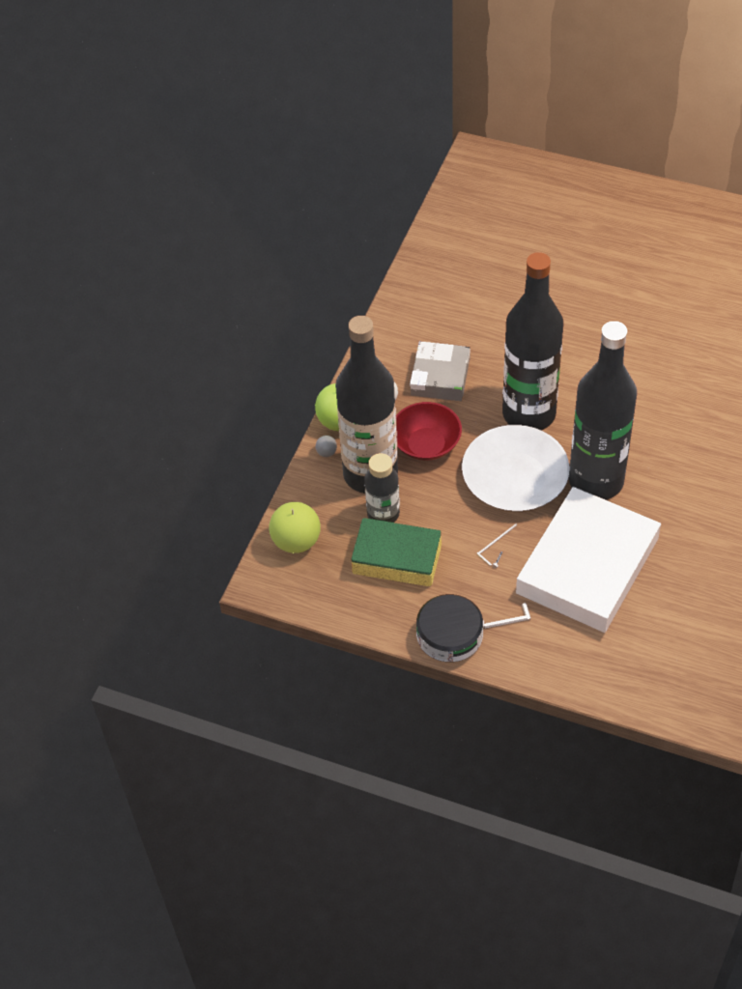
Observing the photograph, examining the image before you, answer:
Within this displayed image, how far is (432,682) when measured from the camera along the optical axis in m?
3.132

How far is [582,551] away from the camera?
6.957 ft

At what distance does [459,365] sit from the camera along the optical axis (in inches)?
91.57

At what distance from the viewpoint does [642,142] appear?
8.315 ft

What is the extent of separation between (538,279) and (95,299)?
6.215ft

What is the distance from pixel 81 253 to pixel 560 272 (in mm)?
1705

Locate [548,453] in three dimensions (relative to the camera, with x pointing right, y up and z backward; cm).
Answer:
(24.3, 5.6, -224.5)

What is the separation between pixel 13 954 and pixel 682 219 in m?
1.678

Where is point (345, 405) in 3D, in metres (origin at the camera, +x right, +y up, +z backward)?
(-0.033, 0.114, -2.093)

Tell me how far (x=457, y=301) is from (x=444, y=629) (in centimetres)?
59.2

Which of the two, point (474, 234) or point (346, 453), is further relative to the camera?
point (474, 234)

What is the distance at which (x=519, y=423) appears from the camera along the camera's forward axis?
7.463 feet

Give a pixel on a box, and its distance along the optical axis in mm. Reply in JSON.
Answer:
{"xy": [440, 371], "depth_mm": 2321}

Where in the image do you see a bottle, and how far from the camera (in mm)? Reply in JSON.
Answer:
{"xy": [604, 419], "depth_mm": 2070}

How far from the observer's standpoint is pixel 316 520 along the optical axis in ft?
7.064

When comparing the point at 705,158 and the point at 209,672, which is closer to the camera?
the point at 705,158

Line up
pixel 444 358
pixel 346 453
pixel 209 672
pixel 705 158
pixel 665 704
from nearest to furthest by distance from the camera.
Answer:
1. pixel 665 704
2. pixel 346 453
3. pixel 444 358
4. pixel 705 158
5. pixel 209 672

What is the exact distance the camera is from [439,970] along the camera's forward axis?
83.04 inches

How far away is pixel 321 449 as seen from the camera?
225.3 centimetres
